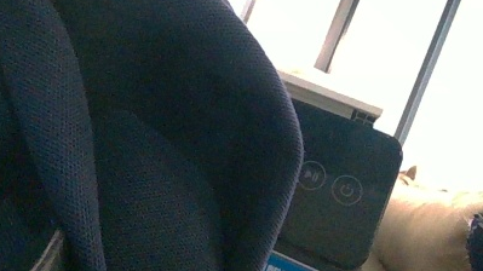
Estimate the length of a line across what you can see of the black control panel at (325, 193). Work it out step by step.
Real size ≈ 8.8 cm
Edge pixels: (303, 258), (351, 120)
Size in pixels = √((351 - 303)² + (258 - 120)²) = 146 px
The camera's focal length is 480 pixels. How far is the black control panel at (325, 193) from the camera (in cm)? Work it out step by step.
Depth = focal length · real size / size in pixels = 480 · 8.8 / 146 = 28.9 cm
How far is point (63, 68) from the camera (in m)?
0.096
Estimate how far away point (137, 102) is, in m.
0.127
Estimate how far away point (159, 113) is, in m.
0.127
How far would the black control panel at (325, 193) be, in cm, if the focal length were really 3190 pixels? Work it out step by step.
Depth = focal length · real size / size in pixels = 3190 · 8.8 / 146 = 192.3 cm
